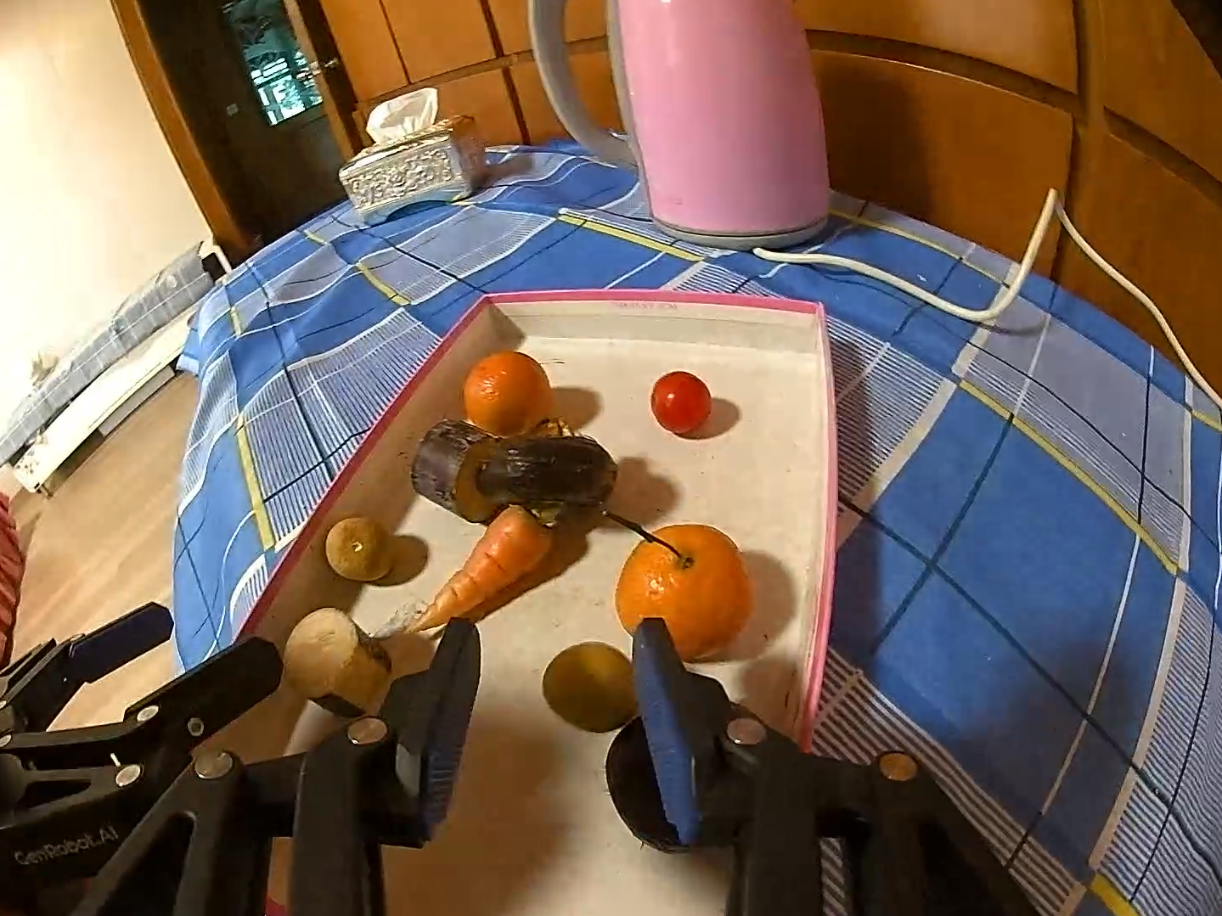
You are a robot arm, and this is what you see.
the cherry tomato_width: 25 millimeters.
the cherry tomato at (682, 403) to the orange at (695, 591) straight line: 93 millimeters.
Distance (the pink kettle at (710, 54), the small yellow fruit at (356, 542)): 329 millimeters.
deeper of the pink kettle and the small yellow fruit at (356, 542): The pink kettle.
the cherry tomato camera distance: 203 millimeters.
